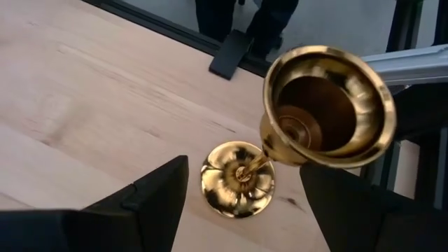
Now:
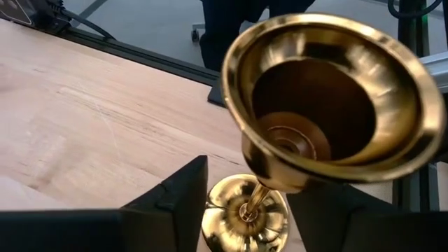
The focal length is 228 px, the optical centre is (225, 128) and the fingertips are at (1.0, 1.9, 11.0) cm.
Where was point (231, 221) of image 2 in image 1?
[227, 180]
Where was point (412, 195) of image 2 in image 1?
[377, 168]
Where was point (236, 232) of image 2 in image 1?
[231, 189]
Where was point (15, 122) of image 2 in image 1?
[17, 78]
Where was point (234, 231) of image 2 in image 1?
[229, 188]
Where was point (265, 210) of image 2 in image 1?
[257, 172]
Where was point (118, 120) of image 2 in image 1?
[122, 83]
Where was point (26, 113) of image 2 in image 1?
[28, 69]
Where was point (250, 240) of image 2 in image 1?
[241, 196]
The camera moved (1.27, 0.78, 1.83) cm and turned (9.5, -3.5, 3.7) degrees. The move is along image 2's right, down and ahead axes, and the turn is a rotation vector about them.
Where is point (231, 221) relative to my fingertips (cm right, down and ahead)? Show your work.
Match in image 1: (227, 180)
Lens distortion: small
Without the rotation = (227, 180) rotated by (-9.5, 3.5, -3.7) degrees = (246, 221)
Parallax in x = 246 − 231 = 15 px
Pixels from centre = 246 − 225 = 21 px
Depth = (focal length × move right − pixels from centre × move ahead) ÷ parallax = (228 × 1.27 − 21 × 1.83) ÷ 15 = (289.56 − 38.43) ÷ 15 = 251.13 ÷ 15 = 16.7 cm
Right of the camera = (x − centre x) × depth ÷ focal length = (231 − 225) × 16.7 ÷ 228 = 0.4 cm
Down from the camera = (y − centre y) × depth ÷ focal length = (221 − 128) × 16.7 ÷ 228 = 6.8 cm
From the fingertips = (right, down, depth) − fingertips = (0.4, 6.8, 16.7) − (1.0, 1.9, 11.0) = (-0.6, 4.9, 5.7) cm
If I closed now, would that point be between the fingertips? no
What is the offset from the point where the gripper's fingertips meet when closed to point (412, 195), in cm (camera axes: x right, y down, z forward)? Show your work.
Match in image 1: (377, 168)
Lens distortion: small
Without the rotation = (377, 168) rotated by (-9.5, 3.5, -3.7) degrees = (409, 200)
Parallax in y = 200 − 195 = 5 px, too small to triangulate
Estimated depth ≈ 17.6 cm
Right of the camera ≈ 14.7 cm
Down from the camera ≈ 5.3 cm
From the fingertips = (right, down, depth) − fingertips = (14.7, 5.3, 17.6) − (1.0, 1.9, 11.0) = (13.7, 3.4, 6.6) cm
If I closed now, would that point be between the fingertips? no
